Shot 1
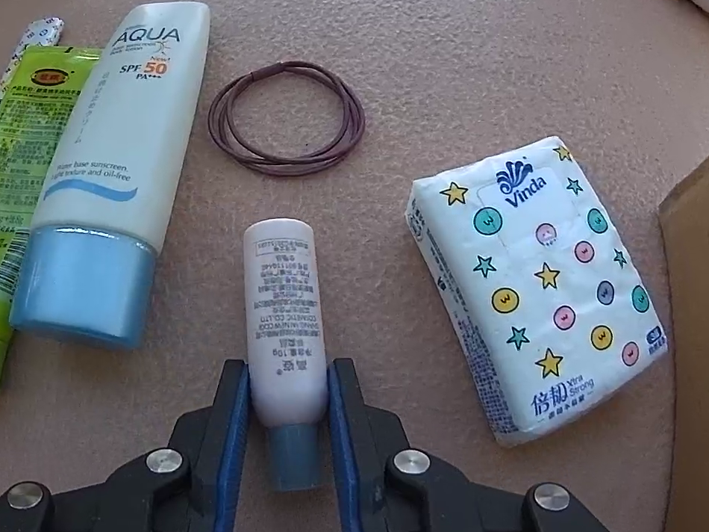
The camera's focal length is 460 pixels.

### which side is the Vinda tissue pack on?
Right

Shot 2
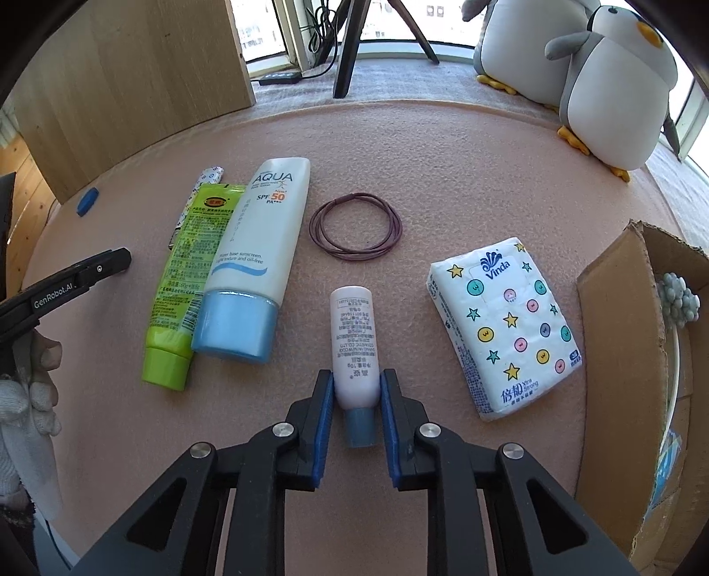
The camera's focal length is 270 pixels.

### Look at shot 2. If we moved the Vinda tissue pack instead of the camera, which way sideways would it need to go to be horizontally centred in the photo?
Left

